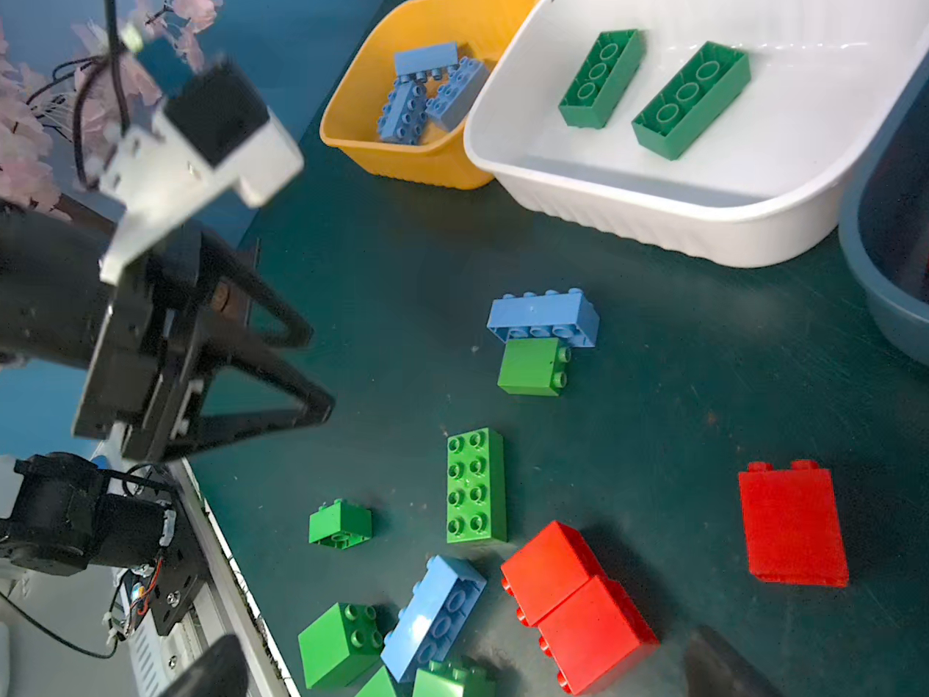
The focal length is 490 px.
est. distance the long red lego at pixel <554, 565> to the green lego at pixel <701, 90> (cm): 28
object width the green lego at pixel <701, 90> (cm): 4
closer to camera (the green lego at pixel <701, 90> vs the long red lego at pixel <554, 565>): long red lego
